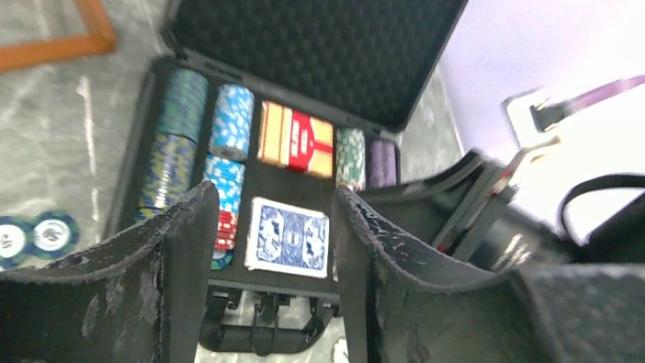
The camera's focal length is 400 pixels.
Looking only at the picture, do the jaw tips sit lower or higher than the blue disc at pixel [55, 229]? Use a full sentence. The jaw tips are higher in the picture.
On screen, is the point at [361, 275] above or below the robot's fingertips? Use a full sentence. In the shot, the point at [361, 275] is below the robot's fingertips.
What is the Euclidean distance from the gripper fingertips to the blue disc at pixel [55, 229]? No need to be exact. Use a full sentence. Right now, the blue disc at pixel [55, 229] is 278 mm from the gripper tips.
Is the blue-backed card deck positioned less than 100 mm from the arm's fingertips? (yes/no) no
